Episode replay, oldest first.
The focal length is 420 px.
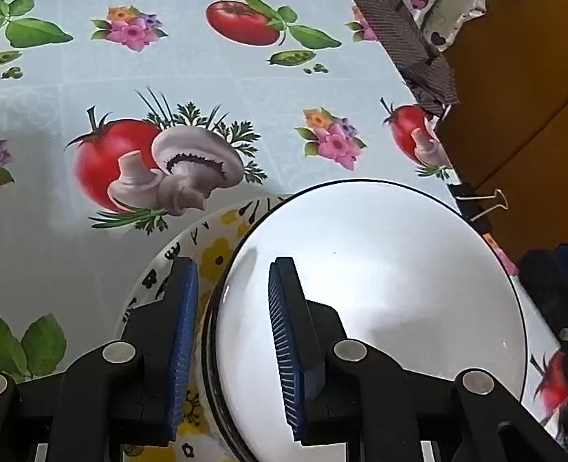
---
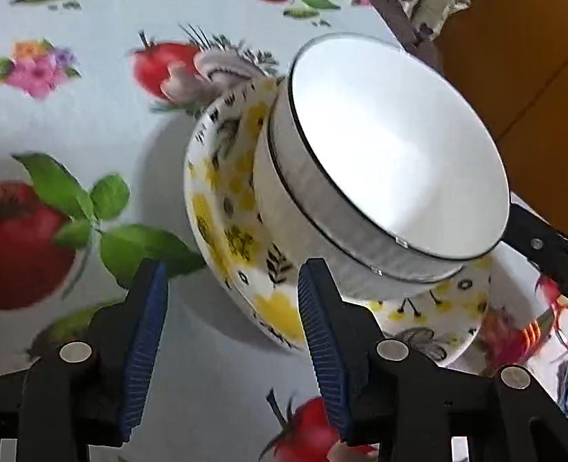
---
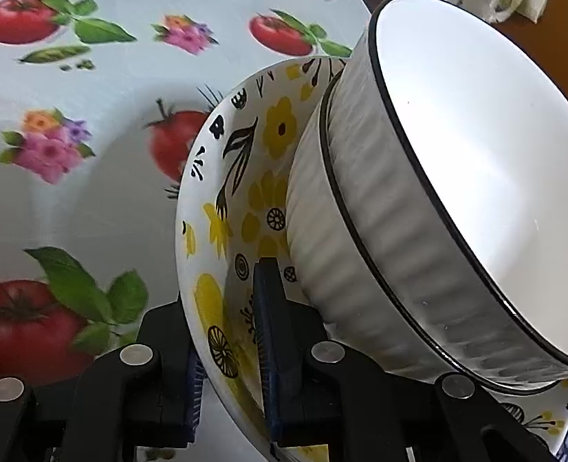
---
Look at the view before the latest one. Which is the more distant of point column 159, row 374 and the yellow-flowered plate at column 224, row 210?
the yellow-flowered plate at column 224, row 210
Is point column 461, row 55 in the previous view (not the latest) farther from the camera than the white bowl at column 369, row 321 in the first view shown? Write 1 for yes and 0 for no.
1
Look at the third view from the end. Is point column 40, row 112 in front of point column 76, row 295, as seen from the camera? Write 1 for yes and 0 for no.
0
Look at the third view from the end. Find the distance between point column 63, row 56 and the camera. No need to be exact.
24 centimetres
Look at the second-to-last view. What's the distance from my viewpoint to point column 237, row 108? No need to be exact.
21 centimetres
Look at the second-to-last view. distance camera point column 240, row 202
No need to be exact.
21 centimetres
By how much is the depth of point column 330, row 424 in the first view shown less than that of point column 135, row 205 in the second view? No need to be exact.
13 centimetres
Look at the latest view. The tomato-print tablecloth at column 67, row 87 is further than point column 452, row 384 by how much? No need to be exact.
17 centimetres
